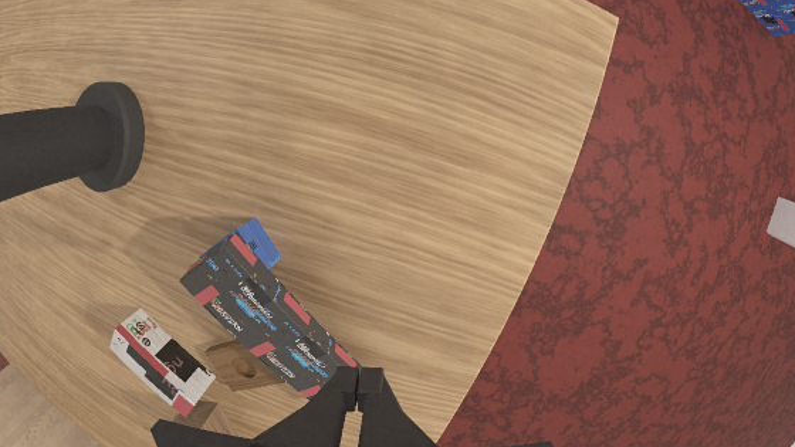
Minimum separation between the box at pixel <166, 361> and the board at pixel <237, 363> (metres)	0.016 m
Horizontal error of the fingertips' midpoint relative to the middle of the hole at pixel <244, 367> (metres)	0.161 m
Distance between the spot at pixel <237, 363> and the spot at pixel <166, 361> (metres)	0.068 m
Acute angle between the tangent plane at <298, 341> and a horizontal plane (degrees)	12°
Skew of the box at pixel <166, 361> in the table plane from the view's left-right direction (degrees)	42°
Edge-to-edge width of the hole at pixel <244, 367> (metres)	0.023 m
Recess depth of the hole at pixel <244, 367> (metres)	0.005 m
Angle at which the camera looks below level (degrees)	73°
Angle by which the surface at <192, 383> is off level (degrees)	90°
